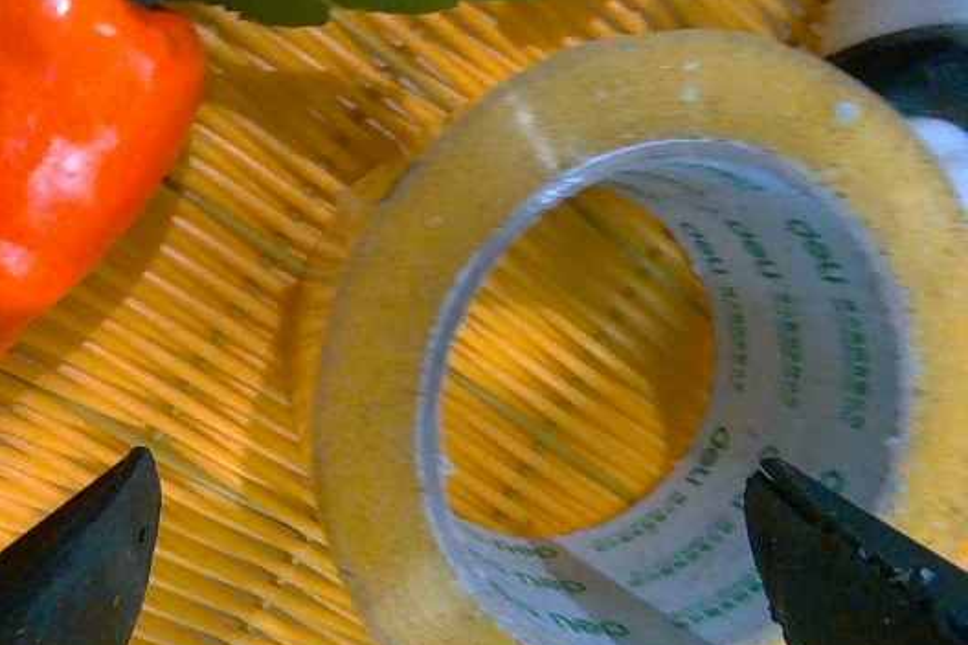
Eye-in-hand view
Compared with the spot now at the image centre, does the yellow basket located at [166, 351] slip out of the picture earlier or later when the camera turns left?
Later.
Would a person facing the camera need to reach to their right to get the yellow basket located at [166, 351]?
Yes.
